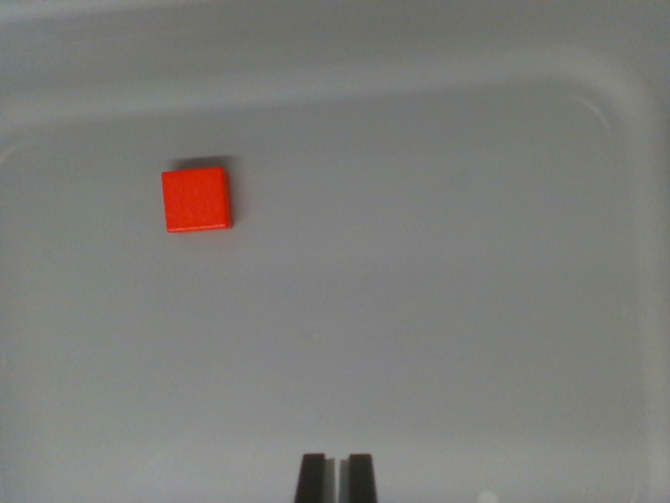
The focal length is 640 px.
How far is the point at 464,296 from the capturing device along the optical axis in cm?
47.3

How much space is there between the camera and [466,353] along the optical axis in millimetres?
471

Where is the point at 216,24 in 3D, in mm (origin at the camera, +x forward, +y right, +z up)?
(483, -92, 175)

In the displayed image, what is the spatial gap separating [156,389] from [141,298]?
0.227 ft

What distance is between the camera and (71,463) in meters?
0.484

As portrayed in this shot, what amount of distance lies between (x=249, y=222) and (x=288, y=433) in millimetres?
160

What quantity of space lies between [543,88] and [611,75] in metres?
0.048

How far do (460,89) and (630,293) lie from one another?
0.635ft

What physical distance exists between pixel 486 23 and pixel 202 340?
12.42 inches

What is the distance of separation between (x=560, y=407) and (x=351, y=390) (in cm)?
15.1

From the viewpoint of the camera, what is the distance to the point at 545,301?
1.541 feet

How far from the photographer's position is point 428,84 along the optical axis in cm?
47.8

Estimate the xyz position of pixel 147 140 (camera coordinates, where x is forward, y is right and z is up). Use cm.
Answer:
(48.6, -14.6, 8.9)

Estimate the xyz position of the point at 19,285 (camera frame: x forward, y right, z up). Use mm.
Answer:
(488, -242, -20)

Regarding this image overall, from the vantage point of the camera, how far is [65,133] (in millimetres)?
488

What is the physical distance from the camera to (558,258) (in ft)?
1.544

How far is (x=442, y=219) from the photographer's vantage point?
47.7 centimetres

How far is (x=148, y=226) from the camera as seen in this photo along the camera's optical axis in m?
0.487
